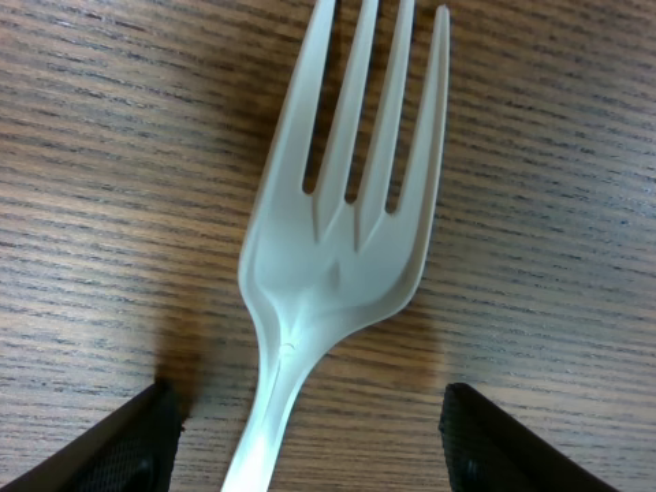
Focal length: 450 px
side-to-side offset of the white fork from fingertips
0.2 in right

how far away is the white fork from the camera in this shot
3.3 in

